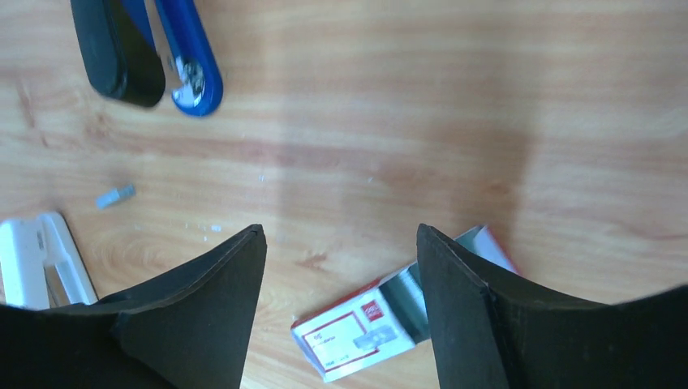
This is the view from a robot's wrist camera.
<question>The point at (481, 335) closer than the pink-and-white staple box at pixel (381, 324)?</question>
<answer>Yep</answer>
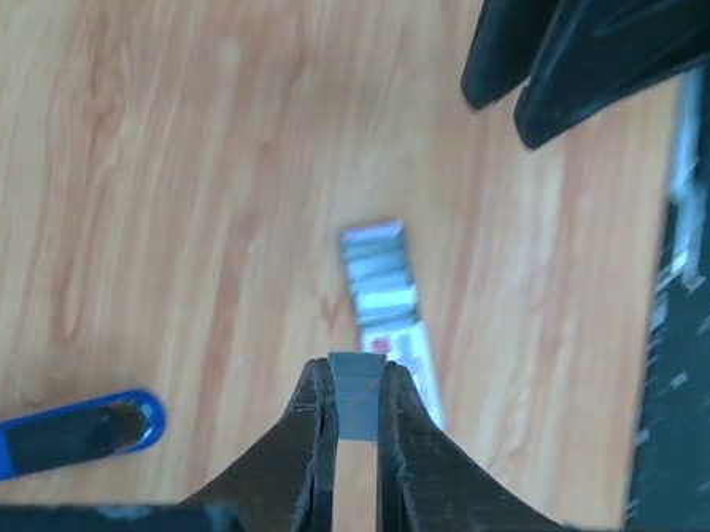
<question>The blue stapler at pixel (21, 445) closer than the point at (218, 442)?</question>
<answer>Yep</answer>
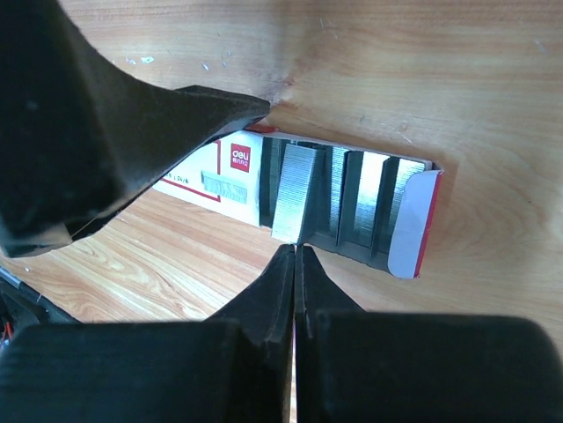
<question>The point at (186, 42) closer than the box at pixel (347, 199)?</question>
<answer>Nope</answer>
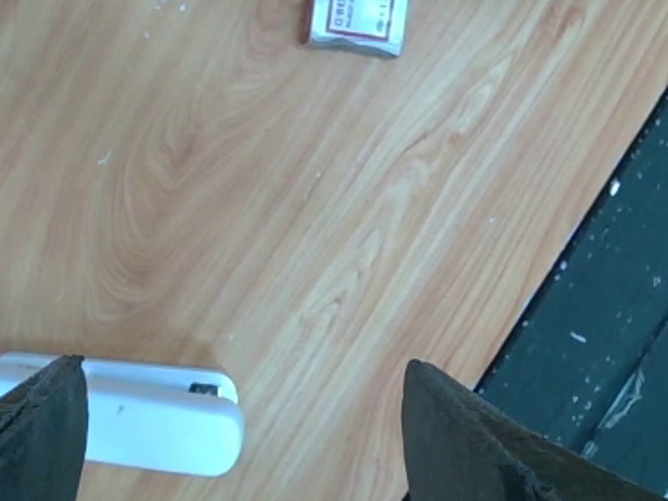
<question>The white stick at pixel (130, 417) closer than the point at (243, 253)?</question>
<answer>Yep</answer>
